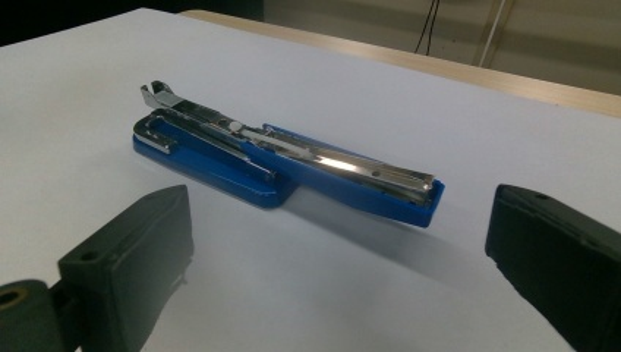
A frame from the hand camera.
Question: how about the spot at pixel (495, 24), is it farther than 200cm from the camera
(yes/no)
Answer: No

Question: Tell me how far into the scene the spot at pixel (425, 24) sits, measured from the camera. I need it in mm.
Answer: It's 1261mm away.

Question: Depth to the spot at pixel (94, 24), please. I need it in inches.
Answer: Roughly 18.1in from the viewpoint.

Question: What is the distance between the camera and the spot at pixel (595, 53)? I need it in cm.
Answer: Approximately 108.7cm.

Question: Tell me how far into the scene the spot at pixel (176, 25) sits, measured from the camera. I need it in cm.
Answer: Approximately 45.1cm.

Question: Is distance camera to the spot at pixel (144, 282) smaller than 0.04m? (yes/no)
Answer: No

